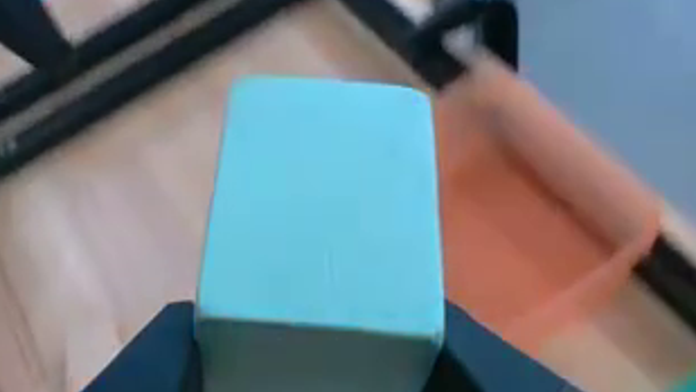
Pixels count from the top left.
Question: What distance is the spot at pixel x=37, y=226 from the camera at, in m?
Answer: Estimated at 0.495 metres.

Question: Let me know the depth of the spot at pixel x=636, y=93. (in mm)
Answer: The spot at pixel x=636, y=93 sits about 1573 millimetres away.

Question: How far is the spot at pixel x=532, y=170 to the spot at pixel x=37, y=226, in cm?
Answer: ~33.3 centimetres

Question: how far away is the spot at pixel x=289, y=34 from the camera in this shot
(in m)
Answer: It's roughly 0.561 metres from the lens.

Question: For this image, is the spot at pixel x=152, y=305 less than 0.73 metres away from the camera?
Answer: Yes

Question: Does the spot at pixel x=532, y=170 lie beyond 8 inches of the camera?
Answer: Yes

